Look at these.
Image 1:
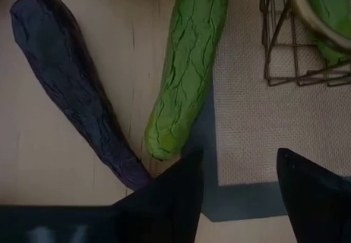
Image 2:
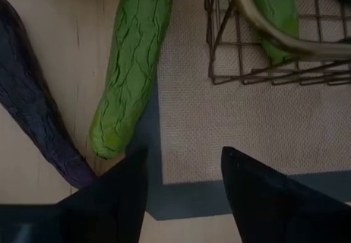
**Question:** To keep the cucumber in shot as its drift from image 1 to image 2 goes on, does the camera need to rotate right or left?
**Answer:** left

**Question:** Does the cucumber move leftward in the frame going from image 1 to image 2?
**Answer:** yes

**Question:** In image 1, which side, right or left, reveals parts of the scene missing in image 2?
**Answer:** left

